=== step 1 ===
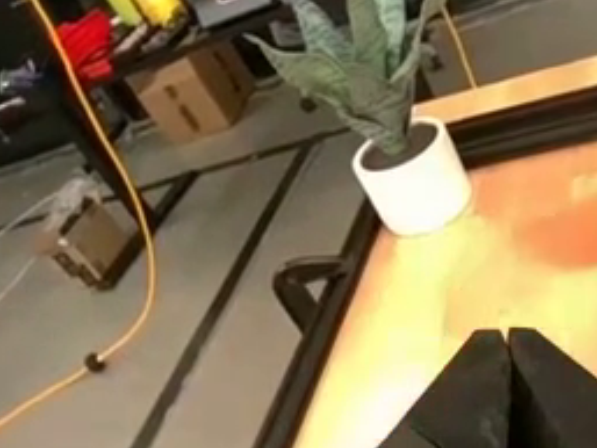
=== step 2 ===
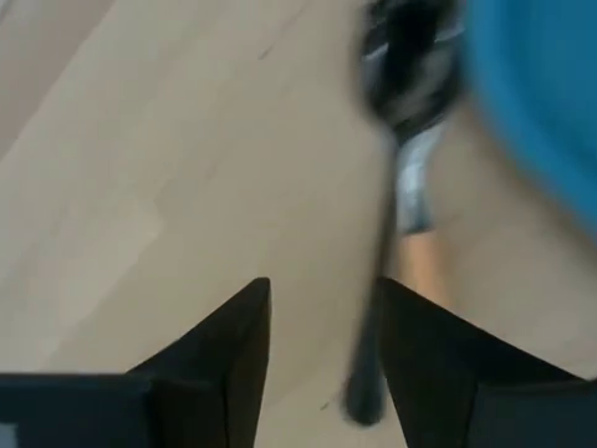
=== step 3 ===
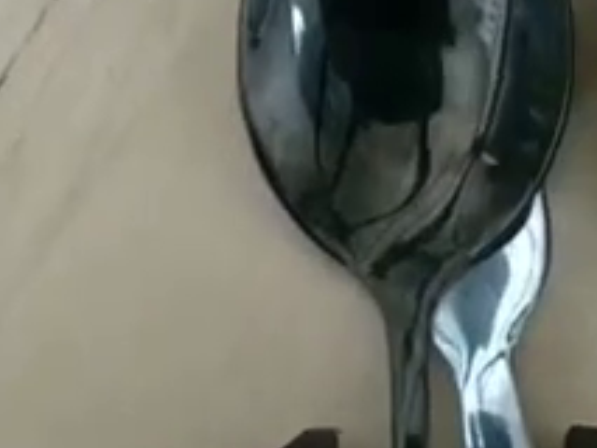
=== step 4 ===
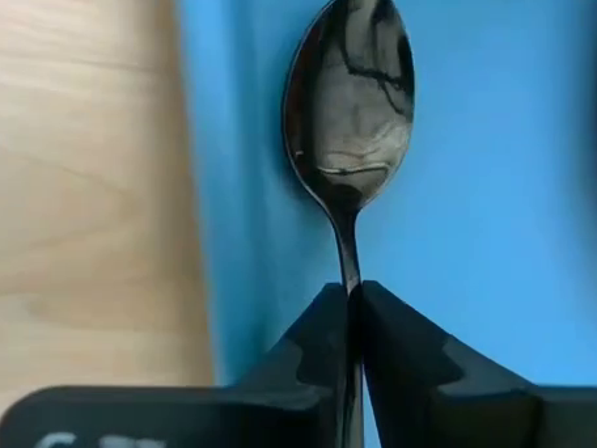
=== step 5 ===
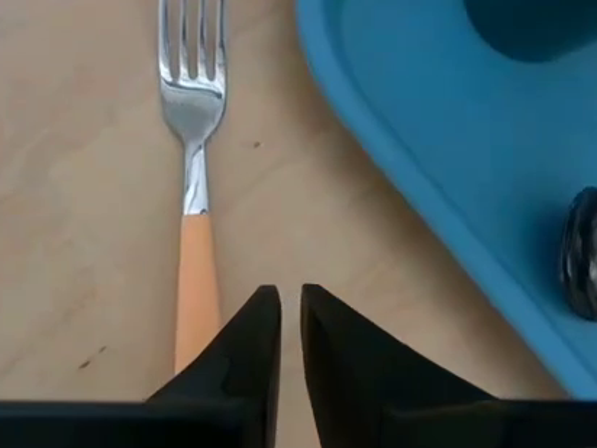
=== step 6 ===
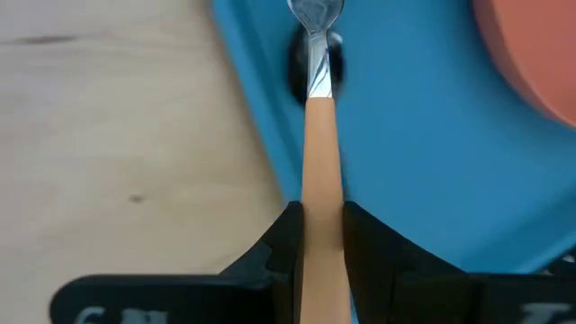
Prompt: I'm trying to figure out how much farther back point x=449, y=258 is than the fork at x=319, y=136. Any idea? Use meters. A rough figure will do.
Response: 0.1 meters.

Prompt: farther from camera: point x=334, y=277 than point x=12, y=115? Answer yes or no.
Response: No.

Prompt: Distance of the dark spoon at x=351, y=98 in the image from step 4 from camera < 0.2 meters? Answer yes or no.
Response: Yes.

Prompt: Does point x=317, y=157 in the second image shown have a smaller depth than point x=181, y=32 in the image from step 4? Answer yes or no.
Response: No.

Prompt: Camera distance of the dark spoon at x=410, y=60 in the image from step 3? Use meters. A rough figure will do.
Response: 0.1 meters.

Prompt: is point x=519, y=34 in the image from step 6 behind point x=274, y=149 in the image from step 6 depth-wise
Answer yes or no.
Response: Yes.

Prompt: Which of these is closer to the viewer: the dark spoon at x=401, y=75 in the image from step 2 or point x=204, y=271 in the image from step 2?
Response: The dark spoon at x=401, y=75 in the image from step 2.

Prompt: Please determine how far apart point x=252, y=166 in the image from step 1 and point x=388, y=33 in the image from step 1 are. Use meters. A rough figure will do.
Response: 3.1 meters.

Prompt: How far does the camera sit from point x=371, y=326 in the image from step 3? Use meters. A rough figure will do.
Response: 0.1 meters.

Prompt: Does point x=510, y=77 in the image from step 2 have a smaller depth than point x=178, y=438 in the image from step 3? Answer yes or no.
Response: No.

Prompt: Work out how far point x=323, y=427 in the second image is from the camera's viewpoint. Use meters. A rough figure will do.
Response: 0.2 meters.

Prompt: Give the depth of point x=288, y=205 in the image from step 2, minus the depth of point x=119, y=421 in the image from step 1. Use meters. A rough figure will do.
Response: -2.4 meters.

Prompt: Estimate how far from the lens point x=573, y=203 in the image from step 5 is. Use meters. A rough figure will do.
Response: 0.2 meters.

